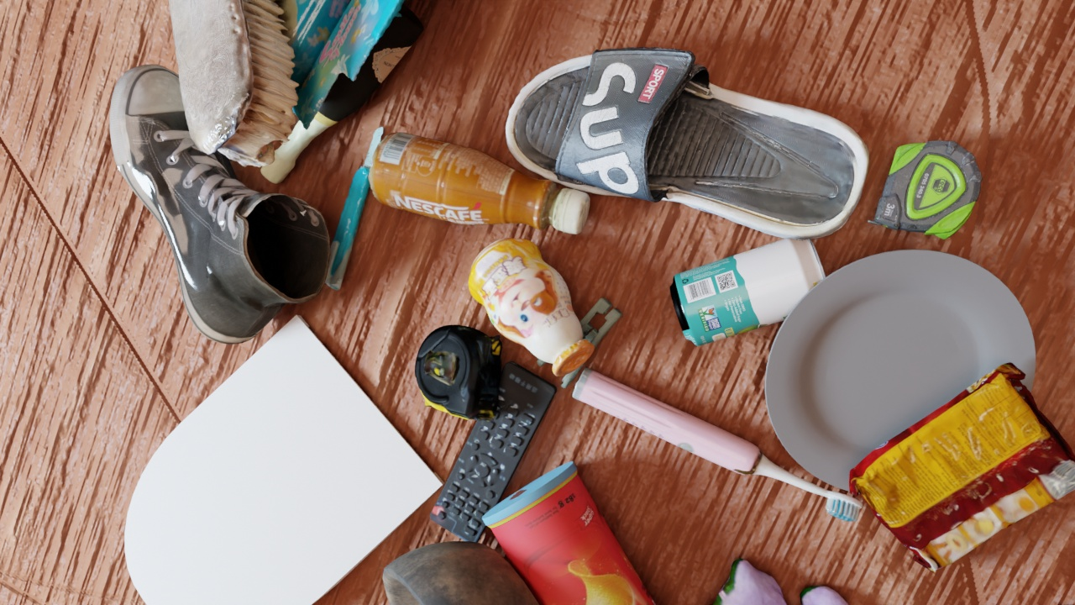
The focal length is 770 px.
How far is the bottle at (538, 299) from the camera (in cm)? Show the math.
Opposite edges: (485, 248), (580, 367)
Physical size across the line of sight ≈ 11.4 cm
Size in pixels = √((580 - 485)² + (367 - 248)²) = 152 px
Depth = focal length × physical size / size in pixels = 770 × 11.4 / 152 = 57.8 cm
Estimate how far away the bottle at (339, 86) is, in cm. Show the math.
Opposite edges: (411, 10), (269, 180)
Physical size across the line of sight ≈ 18.1 cm
Size in pixels = √((411 - 269)² + (180 - 10)²) = 222 px
Depth = focal length × physical size / size in pixels = 770 × 18.1 / 222 = 62.8 cm
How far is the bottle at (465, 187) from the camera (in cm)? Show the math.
Opposite edges: (366, 161), (587, 217)
Physical size across the line of sight ≈ 17.5 cm
Size in pixels = √((587 - 366)² + (217 - 161)²) = 228 px
Depth = focal length × physical size / size in pixels = 770 × 17.5 / 228 = 59.1 cm
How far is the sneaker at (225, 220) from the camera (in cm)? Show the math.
Opposite edges: (137, 67), (263, 327)
Physical size across the line of sight ≈ 22.9 cm
Size in pixels = √((263 - 137)² + (327 - 67)²) = 289 px
Depth = focal length × physical size / size in pixels = 770 × 22.9 / 289 = 61.0 cm
